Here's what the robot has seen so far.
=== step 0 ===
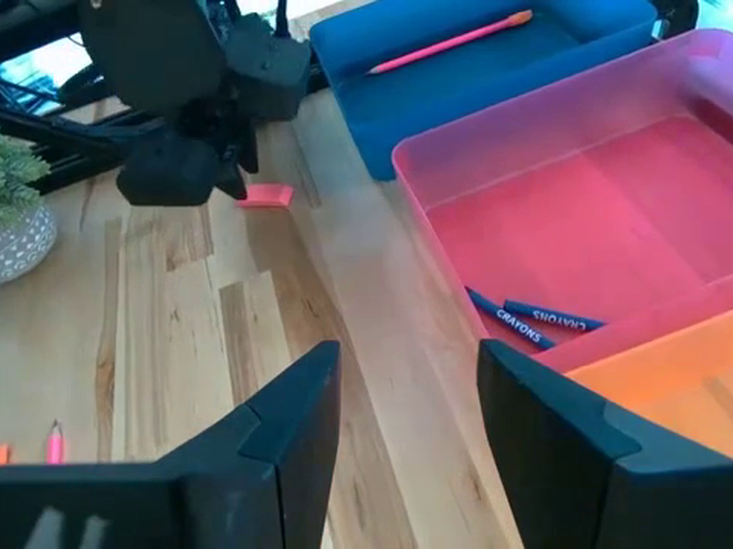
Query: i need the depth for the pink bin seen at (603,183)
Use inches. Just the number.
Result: 14.7
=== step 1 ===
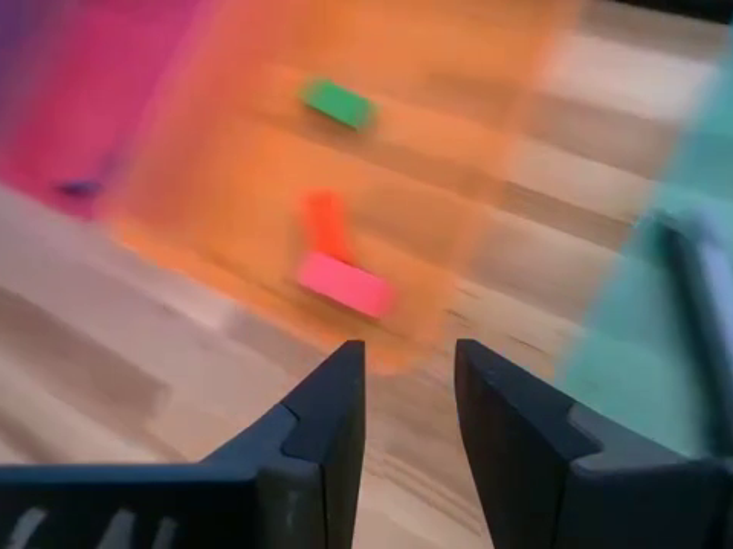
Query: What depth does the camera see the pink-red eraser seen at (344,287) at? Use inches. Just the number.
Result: 11.1
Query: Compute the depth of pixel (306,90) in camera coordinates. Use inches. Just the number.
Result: 12.9
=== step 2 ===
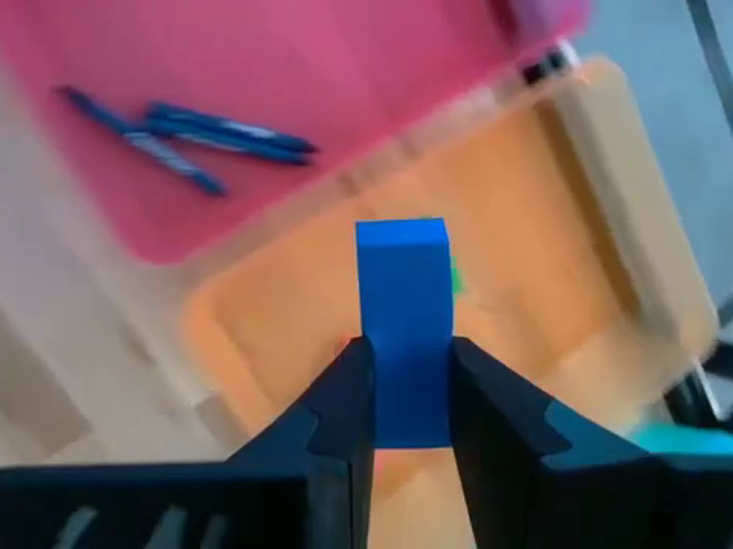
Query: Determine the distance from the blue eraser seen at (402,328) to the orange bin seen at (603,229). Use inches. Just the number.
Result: 11.2
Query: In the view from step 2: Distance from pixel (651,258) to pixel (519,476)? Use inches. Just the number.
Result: 11.9
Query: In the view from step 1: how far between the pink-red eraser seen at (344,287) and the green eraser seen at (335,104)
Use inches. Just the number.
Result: 4.7
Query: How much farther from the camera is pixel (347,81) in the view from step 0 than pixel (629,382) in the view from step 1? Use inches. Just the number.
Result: 11.0
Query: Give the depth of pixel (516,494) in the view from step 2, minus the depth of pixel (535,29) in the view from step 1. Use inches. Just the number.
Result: -9.1
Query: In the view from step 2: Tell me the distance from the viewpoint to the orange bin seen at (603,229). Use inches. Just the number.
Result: 13.2
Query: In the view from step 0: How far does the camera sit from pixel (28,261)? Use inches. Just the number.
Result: 17.2
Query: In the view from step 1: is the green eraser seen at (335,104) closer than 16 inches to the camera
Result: Yep.
